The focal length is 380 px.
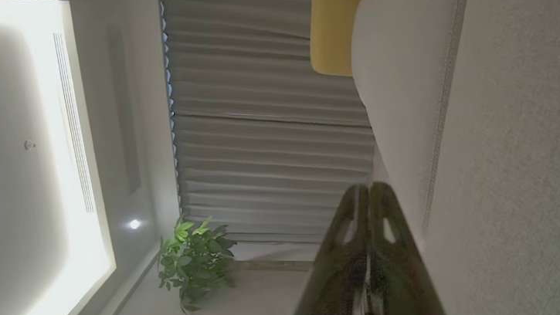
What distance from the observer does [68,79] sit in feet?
10.311

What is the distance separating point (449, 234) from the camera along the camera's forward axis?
1.062ft

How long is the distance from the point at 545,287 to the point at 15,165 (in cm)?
330.0

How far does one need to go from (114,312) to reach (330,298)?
392.0 centimetres

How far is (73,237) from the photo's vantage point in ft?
11.644

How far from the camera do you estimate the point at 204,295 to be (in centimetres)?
365.7

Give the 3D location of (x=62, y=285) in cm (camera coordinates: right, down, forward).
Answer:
(-171.8, 103.7, 345.4)

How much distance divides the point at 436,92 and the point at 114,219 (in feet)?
12.027

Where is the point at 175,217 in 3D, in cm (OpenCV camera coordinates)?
(-108.1, 64.5, 439.7)

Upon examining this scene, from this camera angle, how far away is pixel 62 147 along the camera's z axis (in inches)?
130.10

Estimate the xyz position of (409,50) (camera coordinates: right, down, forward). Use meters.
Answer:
(0.225, -0.189, 0.642)

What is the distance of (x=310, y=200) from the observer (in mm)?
4183

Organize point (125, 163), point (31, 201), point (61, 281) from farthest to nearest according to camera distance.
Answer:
point (125, 163)
point (61, 281)
point (31, 201)

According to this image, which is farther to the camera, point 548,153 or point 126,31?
point 126,31

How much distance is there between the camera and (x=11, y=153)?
9.416 ft

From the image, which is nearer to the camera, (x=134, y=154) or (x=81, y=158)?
(x=81, y=158)

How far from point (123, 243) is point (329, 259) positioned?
13.687ft

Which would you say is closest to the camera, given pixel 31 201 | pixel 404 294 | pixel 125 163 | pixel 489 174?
pixel 404 294

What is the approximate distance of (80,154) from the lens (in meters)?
3.355

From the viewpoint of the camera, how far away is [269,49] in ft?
12.076

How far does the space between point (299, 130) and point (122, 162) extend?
163.2 centimetres

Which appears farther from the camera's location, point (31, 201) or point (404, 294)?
point (31, 201)
